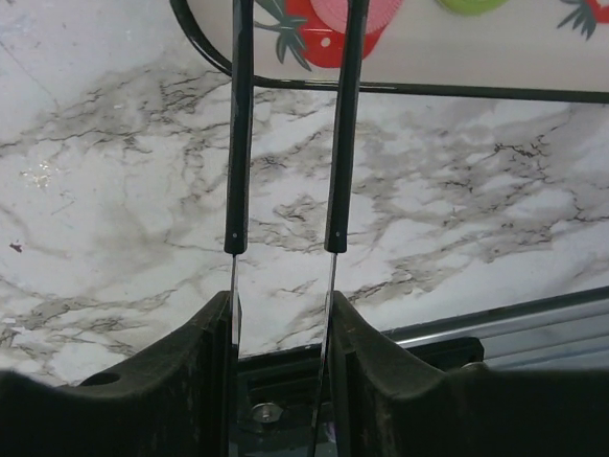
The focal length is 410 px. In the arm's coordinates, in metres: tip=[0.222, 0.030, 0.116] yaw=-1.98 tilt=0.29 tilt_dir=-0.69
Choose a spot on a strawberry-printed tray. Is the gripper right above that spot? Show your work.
Strawberry-printed tray: pixel (509, 44)
Spot straight below the gripper: (274, 177)
Error right in the image: about 0.119 m
Error up in the image: about 0.068 m
Image right, in the arm's axes = (cos(yaw), sin(yaw)) = (cos(-1.98), sin(-1.98)) = (-0.398, -0.917)
Image up, in the arm's axes = (-sin(yaw), cos(yaw)) = (0.917, -0.398)
Move = error right * image right + error up * image up = 0.119 * (-0.398, -0.917) + 0.068 * (0.917, -0.398) = (0.015, -0.136) m
New position = tip + move = (0.222, 0.030) + (0.015, -0.136) = (0.237, -0.106) m
Distance to move = sqrt(0.015^2 + (-0.136)^2) = 0.137 m
Lined up (within 0.02 m)? 0.137 >= 0.02, so no
